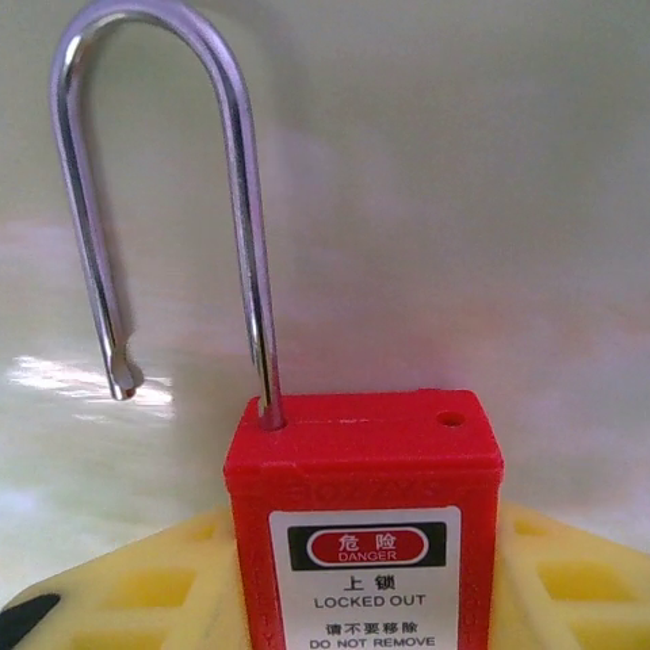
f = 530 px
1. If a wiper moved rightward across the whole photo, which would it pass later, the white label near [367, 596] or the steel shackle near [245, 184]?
the white label
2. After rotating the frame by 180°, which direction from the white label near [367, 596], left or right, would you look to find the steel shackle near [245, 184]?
right
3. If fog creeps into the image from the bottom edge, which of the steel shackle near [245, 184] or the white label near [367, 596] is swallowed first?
the white label
